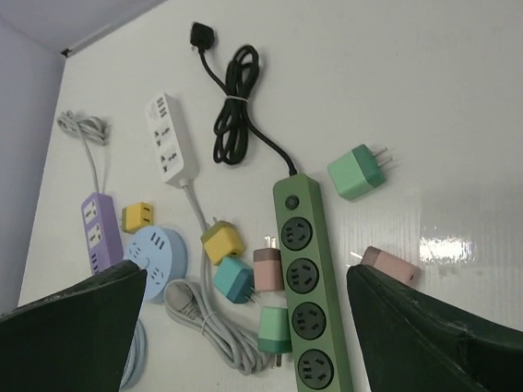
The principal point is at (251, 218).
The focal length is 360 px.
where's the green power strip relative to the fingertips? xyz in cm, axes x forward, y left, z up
(19.4, -6.8, -10.9)
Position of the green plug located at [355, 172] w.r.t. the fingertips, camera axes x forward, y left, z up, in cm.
(21.4, -10.7, 6.5)
